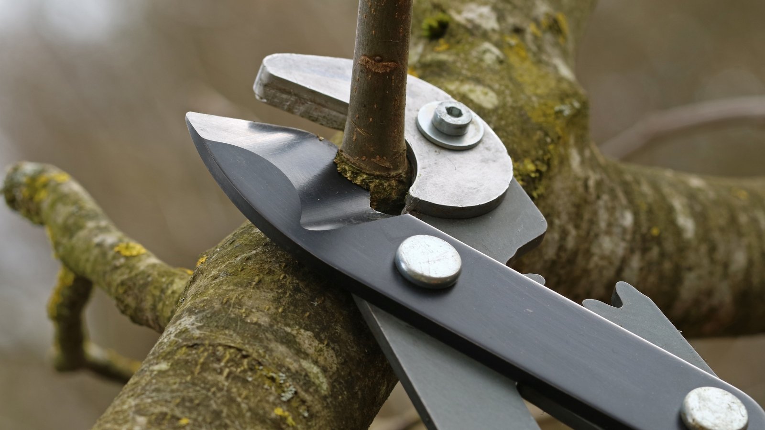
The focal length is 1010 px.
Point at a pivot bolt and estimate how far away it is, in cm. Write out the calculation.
Location: (428, 262)
Edges: (396, 250), (460, 272)
Span in pixels = sqrt((460 - 396)^2 + (272 - 250)^2) = 68 px
Physical span ≈ 1.4 cm
Depth = focal length * physical span / span in pixels = 1010 * 1.4 / 68 = 20.8 cm
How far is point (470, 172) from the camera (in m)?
0.24
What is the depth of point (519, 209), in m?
0.24
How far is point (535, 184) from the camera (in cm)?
27.2
